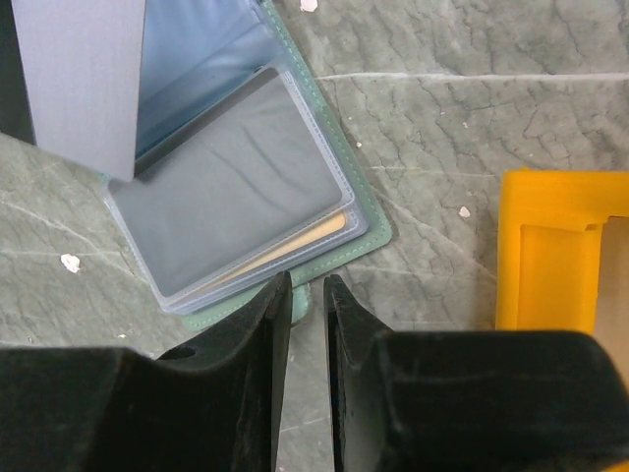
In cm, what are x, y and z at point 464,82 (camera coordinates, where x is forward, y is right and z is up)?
(13.8, 5.1, 5.4)

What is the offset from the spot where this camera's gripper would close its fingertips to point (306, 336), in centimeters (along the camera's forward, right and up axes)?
(2.1, -0.4, -2.9)

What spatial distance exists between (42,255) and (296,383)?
0.14 m

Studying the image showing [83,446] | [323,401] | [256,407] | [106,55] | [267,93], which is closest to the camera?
[83,446]

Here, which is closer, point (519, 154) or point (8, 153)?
point (519, 154)

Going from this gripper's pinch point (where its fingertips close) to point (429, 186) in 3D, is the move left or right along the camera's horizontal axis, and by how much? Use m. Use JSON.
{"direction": "right", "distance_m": 0.044}

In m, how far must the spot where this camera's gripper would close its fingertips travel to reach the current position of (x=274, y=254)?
0.02

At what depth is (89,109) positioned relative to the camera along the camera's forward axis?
0.12 m

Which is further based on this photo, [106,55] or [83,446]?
[106,55]

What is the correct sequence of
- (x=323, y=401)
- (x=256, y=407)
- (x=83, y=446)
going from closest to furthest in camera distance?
1. (x=83, y=446)
2. (x=256, y=407)
3. (x=323, y=401)

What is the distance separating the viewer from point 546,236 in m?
0.11

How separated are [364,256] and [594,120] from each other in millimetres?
95

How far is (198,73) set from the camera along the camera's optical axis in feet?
0.48

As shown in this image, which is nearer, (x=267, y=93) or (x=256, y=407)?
(x=256, y=407)

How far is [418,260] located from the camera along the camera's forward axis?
0.15 metres

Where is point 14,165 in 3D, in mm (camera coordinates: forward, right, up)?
(179, -144, 32)

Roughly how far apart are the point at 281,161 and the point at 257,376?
0.08m

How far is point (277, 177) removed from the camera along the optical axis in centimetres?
13.8

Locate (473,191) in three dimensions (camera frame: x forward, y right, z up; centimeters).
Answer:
(14.5, 5.7, 1.6)

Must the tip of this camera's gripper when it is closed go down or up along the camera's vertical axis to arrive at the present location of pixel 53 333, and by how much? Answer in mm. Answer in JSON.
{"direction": "down", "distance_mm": 35}

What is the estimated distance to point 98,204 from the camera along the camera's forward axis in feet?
0.57

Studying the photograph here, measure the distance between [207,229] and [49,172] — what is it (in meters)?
0.09

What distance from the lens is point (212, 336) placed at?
0.09 metres

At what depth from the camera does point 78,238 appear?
0.18 meters

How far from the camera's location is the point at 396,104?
144 millimetres

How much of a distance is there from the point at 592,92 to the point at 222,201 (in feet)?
0.45
